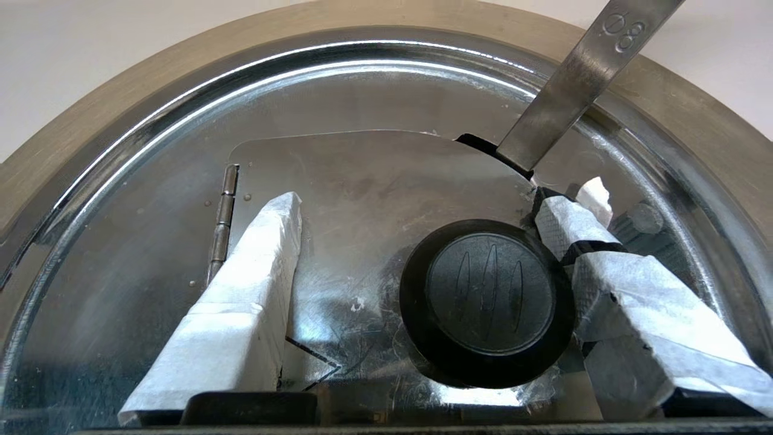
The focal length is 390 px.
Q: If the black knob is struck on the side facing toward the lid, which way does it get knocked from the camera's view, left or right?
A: right
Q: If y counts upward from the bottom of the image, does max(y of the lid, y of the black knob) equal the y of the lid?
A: yes
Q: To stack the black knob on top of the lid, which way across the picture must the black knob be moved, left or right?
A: left
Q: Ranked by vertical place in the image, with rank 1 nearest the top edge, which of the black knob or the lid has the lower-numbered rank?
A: the lid
